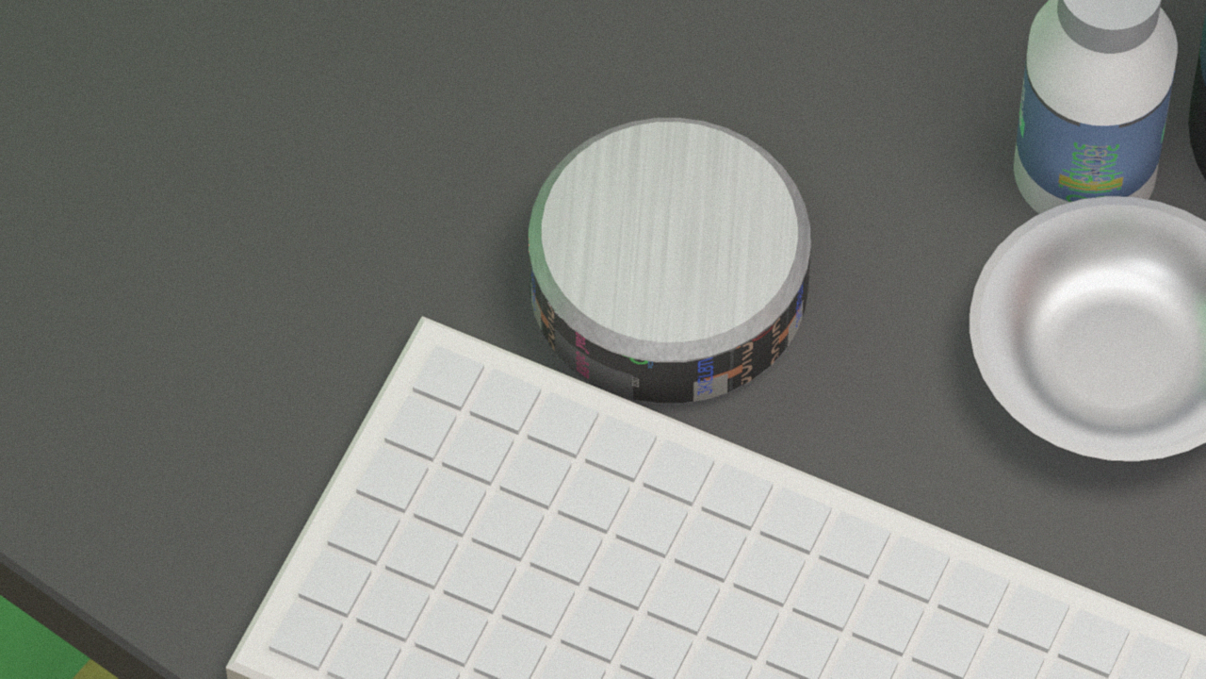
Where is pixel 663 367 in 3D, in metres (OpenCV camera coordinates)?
(0.018, 0.008, 1.577)

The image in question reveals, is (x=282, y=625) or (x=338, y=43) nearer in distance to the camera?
(x=282, y=625)

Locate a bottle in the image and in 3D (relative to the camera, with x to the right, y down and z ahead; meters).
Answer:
(1094, 101), at (0.145, -0.070, 1.568)

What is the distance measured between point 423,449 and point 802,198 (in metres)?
0.151

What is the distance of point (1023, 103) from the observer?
1.603 meters

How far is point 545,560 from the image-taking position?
155.6 centimetres

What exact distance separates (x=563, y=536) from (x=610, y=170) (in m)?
0.117

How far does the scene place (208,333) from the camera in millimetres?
1614

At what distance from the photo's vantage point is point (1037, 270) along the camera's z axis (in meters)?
1.612

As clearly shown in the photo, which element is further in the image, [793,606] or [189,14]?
[189,14]

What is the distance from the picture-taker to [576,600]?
5.096 ft

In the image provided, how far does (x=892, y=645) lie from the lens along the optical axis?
154.2 cm

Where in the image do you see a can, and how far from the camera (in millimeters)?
[669, 260], 1585 millimeters

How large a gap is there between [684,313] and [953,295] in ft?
0.307

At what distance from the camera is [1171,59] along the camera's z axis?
1.575m

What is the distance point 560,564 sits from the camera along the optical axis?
1556mm

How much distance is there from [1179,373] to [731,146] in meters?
0.152

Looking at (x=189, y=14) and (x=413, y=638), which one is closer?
(x=413, y=638)

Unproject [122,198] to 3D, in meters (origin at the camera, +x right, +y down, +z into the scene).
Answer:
(-0.148, -0.044, 1.638)
